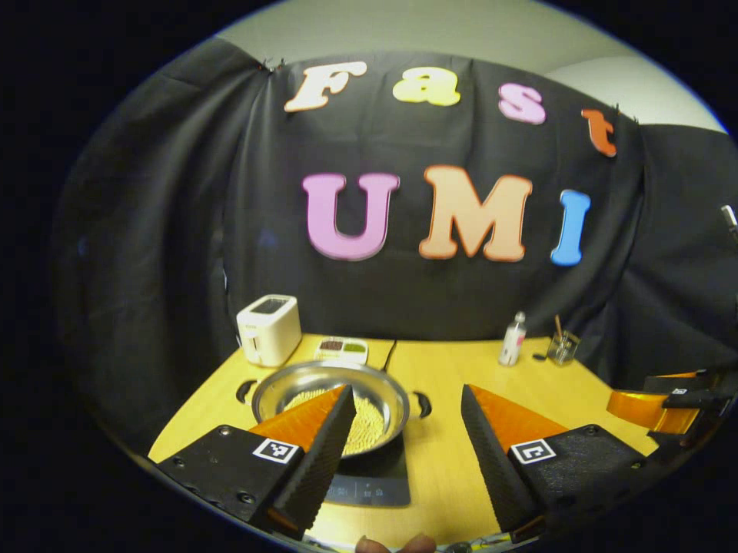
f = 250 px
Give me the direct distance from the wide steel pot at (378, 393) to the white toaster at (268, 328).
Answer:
around 316 mm
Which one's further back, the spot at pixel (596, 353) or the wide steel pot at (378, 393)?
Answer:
the spot at pixel (596, 353)
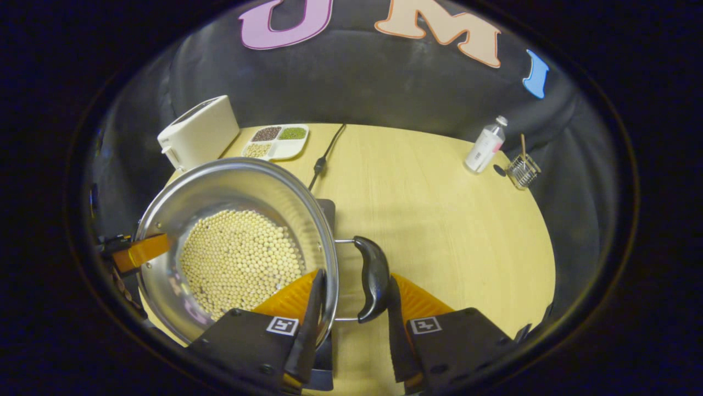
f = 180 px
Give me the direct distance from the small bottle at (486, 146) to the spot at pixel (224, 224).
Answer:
around 543 mm
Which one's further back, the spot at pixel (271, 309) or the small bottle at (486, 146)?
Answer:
the small bottle at (486, 146)
